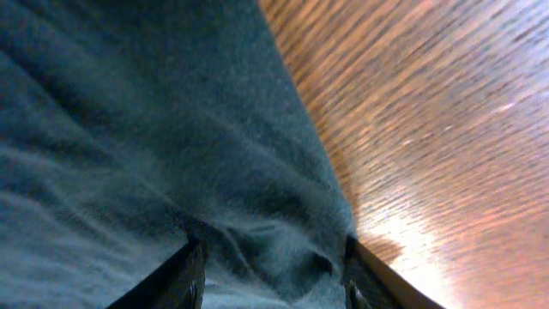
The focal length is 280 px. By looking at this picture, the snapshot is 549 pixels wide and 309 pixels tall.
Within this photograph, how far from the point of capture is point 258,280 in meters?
0.099

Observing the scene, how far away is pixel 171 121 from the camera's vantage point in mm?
63

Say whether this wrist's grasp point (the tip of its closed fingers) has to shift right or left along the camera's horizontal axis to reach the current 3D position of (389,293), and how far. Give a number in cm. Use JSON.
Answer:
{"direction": "right", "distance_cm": 2.6}

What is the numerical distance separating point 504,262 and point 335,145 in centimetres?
7.8

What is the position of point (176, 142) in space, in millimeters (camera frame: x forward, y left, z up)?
(68, 24, 3)

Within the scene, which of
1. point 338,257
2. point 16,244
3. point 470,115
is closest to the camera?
point 470,115

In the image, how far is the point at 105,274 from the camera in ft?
0.401

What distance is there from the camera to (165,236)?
95 millimetres

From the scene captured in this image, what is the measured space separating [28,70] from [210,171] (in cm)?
4.4

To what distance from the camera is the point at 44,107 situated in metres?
0.064

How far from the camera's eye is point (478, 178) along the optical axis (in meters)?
0.068

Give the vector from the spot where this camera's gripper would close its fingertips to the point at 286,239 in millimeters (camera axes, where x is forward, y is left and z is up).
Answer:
(-8, -5, 7)

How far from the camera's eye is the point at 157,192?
8.0 cm

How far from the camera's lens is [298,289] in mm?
101

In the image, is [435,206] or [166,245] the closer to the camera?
[435,206]

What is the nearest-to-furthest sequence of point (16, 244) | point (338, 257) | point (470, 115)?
point (470, 115), point (338, 257), point (16, 244)

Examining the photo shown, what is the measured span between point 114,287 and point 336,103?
0.139 m

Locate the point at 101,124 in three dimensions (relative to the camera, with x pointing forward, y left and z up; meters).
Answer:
(0.066, 0.042, 0.007)

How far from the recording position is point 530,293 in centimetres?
10.5

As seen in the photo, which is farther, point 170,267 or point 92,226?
point 92,226

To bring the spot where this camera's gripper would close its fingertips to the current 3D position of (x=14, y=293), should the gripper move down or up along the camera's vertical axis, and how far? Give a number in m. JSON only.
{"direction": "down", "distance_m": 0.042}

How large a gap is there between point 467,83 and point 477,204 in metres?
0.039

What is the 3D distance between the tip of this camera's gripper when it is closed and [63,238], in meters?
0.079

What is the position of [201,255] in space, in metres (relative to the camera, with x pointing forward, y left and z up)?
(0.092, 0.025, -0.033)

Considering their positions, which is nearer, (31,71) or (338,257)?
(31,71)

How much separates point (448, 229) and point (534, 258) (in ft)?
0.112

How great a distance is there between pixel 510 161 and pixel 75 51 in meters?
0.097
